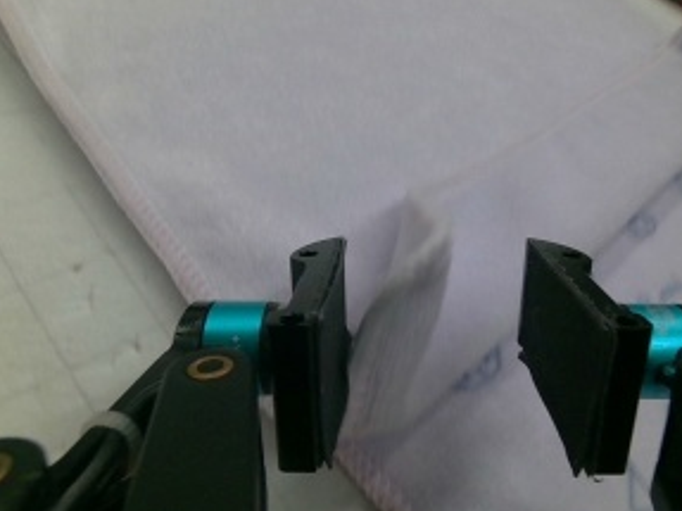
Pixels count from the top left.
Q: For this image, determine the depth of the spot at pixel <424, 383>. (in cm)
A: 11.1 centimetres
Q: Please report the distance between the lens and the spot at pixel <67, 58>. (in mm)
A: 168 millimetres
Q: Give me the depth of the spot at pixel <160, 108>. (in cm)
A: 16.5 centimetres
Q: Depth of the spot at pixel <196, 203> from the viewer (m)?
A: 0.134 metres
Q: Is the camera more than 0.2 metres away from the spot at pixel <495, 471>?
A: no
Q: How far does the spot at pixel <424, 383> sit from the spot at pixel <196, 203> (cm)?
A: 7.2 centimetres
